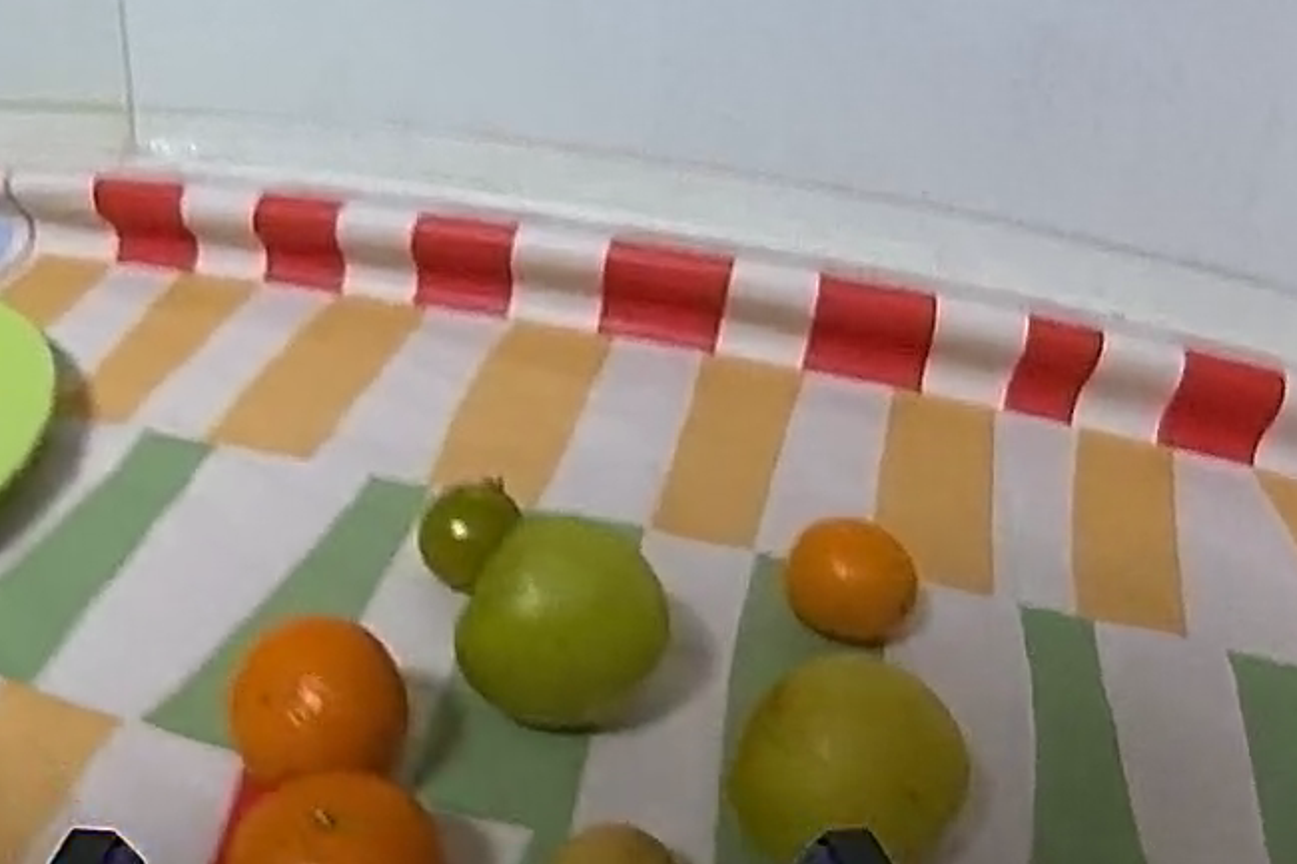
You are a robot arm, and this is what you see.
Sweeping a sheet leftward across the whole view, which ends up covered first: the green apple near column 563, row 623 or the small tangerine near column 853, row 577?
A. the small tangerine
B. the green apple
A
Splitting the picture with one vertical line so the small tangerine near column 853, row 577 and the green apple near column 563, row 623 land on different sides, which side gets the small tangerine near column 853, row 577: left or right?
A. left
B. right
B
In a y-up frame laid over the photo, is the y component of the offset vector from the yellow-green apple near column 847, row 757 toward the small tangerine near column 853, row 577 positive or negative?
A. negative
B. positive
B
